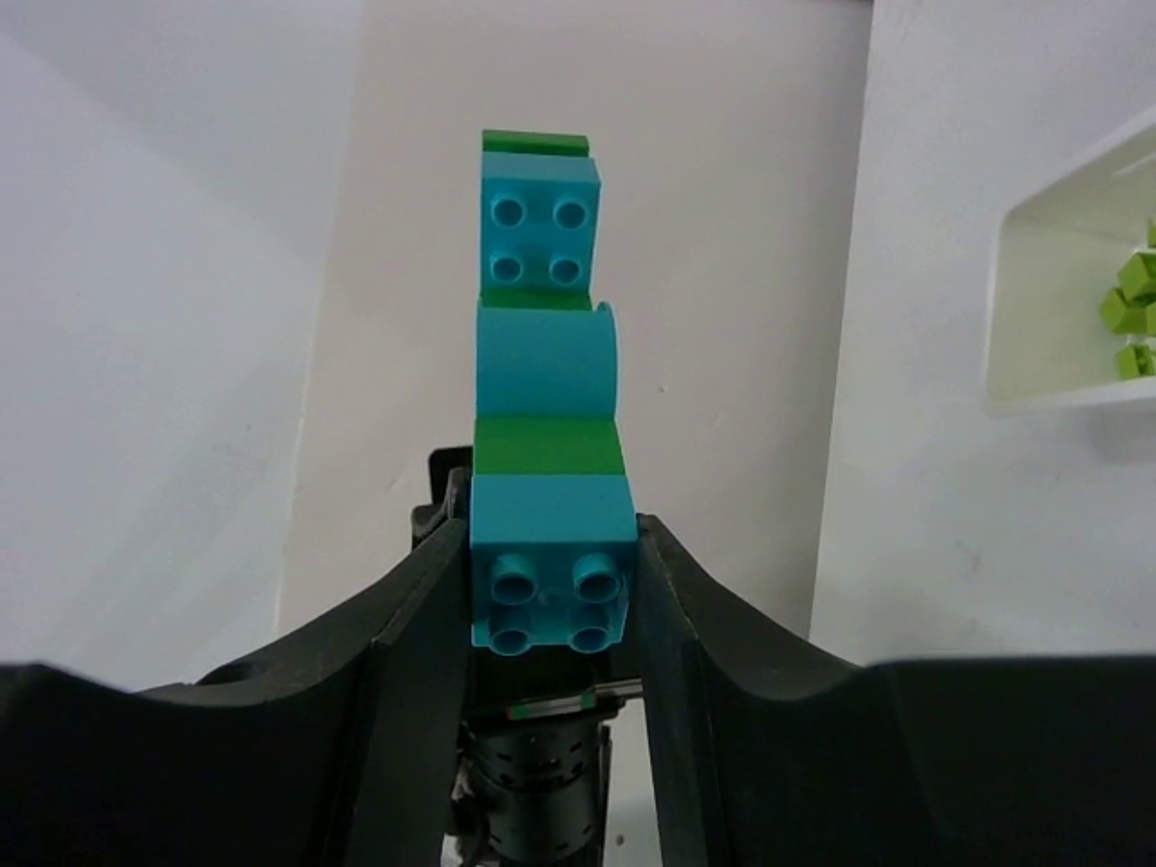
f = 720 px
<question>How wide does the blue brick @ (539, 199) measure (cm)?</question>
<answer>That'd be about 2.7 cm.</answer>
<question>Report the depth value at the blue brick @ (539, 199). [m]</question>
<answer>Roughly 0.167 m.</answer>
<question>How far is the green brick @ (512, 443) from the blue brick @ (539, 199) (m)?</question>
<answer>I get 0.059 m.</answer>
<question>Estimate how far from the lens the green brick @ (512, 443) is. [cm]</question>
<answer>I'd estimate 15.2 cm.</answer>
